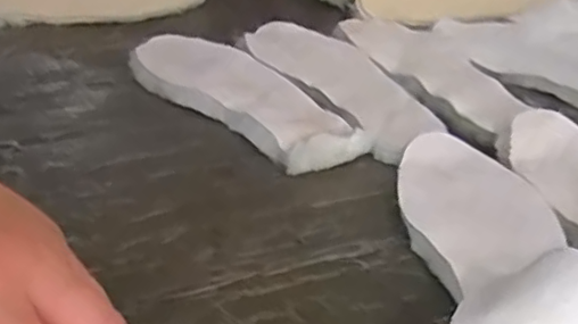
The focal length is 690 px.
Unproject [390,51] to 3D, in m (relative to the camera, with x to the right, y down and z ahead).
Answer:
(0.101, -0.109, 0.687)

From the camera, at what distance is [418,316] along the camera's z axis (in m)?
0.394

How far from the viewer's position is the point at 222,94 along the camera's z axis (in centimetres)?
61.1

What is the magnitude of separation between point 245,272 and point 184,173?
0.420ft

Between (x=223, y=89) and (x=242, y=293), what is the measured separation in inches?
10.16

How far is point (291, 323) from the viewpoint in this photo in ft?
1.275

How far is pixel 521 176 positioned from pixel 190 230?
0.770ft

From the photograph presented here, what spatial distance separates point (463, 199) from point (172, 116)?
271 mm

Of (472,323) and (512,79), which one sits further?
(512,79)

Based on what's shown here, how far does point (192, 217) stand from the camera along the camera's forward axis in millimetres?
472

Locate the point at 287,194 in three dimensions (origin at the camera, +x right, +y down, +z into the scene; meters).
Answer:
(-0.001, 0.024, 0.505)

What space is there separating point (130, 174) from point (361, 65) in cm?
26.2

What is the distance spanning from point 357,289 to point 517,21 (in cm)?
44.5

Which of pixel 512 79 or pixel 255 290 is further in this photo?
pixel 512 79

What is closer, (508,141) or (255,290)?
(255,290)

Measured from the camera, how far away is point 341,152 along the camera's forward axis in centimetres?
51.5

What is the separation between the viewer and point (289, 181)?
519 millimetres

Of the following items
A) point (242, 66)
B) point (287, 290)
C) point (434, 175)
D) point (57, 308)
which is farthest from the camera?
point (242, 66)

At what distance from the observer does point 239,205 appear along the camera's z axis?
19.38 inches

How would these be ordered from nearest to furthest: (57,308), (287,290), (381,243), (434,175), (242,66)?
1. (57,308)
2. (287,290)
3. (381,243)
4. (434,175)
5. (242,66)

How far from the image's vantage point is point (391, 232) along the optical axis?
1.525 feet

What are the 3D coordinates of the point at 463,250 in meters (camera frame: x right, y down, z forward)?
(0.105, 0.053, 0.417)

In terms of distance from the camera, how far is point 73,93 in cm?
65.6
